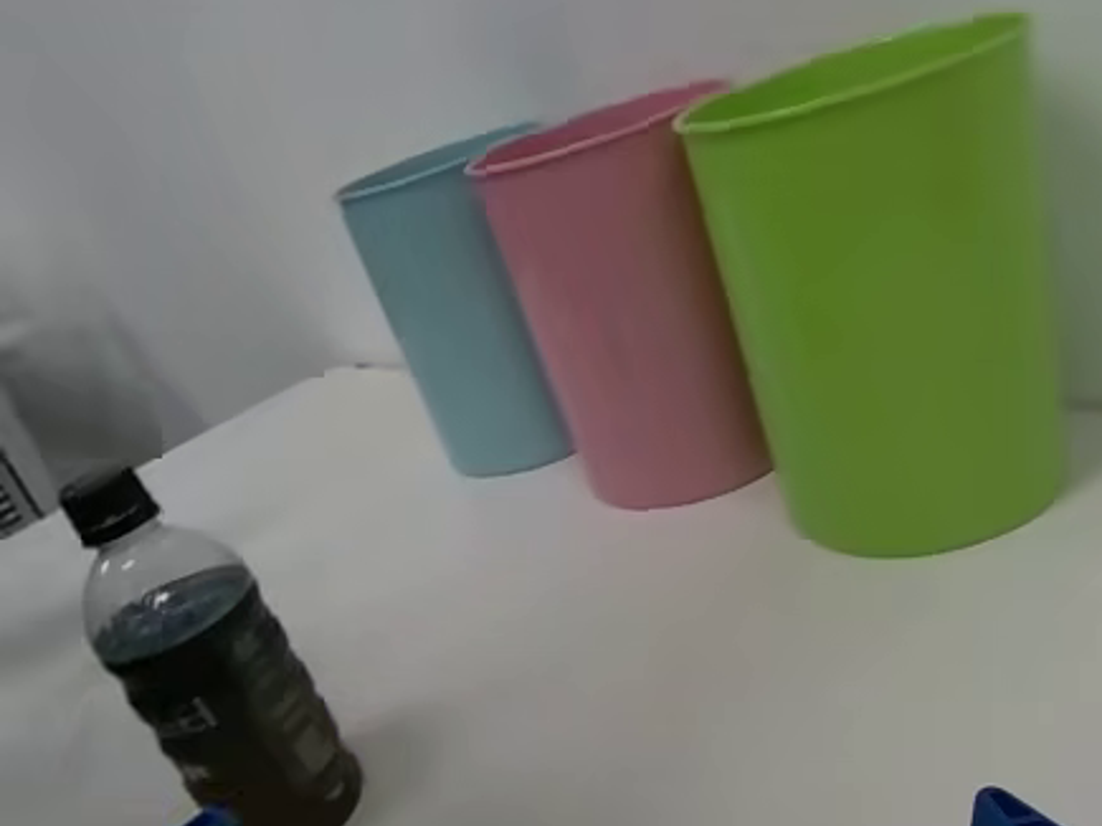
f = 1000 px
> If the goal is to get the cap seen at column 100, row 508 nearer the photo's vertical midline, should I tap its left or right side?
left
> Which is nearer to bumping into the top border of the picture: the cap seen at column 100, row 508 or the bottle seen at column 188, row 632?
the cap
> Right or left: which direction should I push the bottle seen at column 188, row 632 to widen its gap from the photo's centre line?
left
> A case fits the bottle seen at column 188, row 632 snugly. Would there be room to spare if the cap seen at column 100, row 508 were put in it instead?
yes
